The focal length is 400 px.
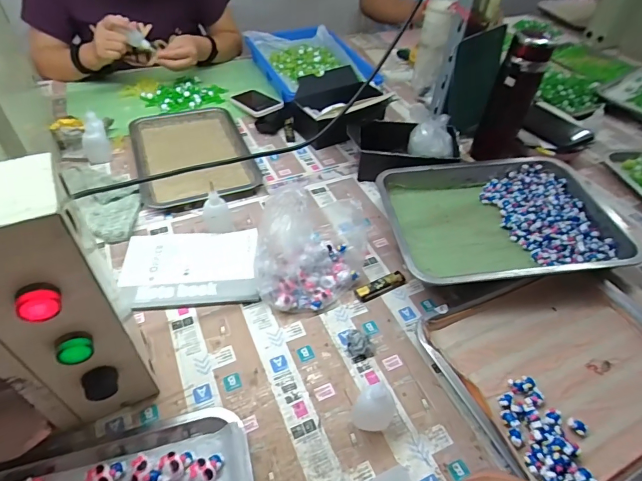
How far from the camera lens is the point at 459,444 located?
0.441 metres

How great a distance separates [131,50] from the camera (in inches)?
38.58

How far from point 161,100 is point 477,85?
670 millimetres

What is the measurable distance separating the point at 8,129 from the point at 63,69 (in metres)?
0.549

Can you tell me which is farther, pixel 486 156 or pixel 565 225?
pixel 486 156

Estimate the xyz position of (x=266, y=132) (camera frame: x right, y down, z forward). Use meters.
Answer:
(-0.117, -0.230, 0.852)

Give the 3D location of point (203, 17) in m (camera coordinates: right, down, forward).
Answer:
(-0.301, -0.571, 1.022)

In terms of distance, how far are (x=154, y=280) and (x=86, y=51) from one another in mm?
623

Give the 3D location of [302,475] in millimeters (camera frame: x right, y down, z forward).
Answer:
(-19, 243, 412)

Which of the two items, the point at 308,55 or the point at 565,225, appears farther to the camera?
the point at 308,55

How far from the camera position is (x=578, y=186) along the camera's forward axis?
61.2 cm

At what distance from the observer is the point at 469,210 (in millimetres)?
659

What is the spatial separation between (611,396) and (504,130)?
1.419 ft

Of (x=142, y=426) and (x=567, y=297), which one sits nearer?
(x=142, y=426)

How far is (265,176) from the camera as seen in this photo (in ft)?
2.471

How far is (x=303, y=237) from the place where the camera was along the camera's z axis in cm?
56.9

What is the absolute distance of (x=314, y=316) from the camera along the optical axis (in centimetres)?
54.9

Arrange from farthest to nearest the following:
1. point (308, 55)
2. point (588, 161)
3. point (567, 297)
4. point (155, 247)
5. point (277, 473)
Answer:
point (308, 55)
point (588, 161)
point (155, 247)
point (567, 297)
point (277, 473)

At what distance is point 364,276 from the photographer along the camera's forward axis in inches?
23.46

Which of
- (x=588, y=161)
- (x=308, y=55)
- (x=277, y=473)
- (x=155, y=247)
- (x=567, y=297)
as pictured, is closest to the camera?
(x=277, y=473)

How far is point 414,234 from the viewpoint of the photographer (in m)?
0.631

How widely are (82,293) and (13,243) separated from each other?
7.2cm

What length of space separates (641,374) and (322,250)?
0.421 metres
